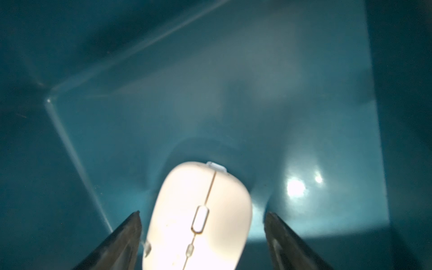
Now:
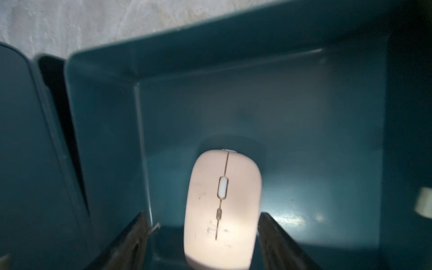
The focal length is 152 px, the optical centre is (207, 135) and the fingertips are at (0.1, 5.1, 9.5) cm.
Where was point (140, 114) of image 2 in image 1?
[68, 136]
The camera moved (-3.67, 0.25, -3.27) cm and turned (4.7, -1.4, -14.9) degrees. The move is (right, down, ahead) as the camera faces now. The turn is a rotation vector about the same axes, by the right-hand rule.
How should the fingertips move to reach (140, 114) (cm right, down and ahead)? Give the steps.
Same point in image 1: (68, 136)
Lens distortion: small
With the camera's turn undone = (68, 136) rotated by (-4.7, 1.4, 14.9) degrees = (78, 114)
Parallax in x = 78 - 140 = -62 px
Pixels from centre = 78 - 207 = -129 px
Depth = (focal length × move right - pixels from centre × move ahead) / parallax = (152 × (-3.67) - (-129) × (-3.27)) / (-62) = (-557.84 - 421.83) / (-62) = -979.67 / (-62) = 15.8 cm
Right of the camera ≈ -6.9 cm
Down from the camera ≈ -2.0 cm
Offset = (right, down, depth) - fingertips = (-6.9, -2.0, 15.8) - (0.1, 5.1, 9.5) = (-7.0, -7.1, 6.3) cm
Between the fingers? no
